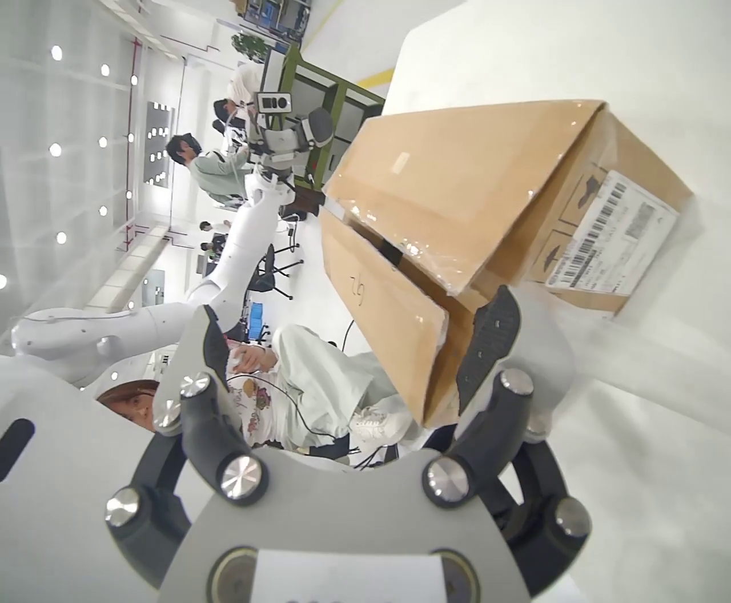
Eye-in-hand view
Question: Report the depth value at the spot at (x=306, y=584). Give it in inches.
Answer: Approx. 1.7 in

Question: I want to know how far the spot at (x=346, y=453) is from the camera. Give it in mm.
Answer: Approx. 976 mm

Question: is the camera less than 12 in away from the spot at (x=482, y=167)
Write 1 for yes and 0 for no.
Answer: 1

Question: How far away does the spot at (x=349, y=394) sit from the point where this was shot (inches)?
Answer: Approx. 35.4 in

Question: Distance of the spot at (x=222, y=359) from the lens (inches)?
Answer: Approx. 4.0 in

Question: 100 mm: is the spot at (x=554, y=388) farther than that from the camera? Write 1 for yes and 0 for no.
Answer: 0

